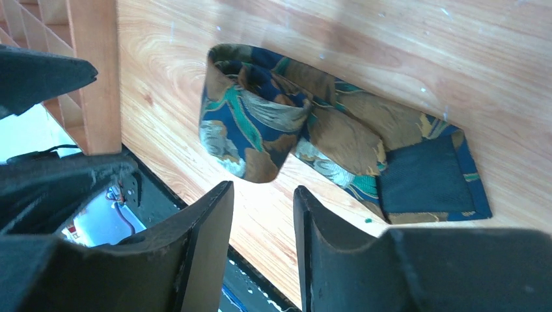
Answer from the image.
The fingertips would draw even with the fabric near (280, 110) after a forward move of 46 millimetres.
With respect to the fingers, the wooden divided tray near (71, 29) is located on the left.
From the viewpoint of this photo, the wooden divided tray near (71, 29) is 315 millimetres away.
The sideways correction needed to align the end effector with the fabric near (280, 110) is 10 millimetres right.
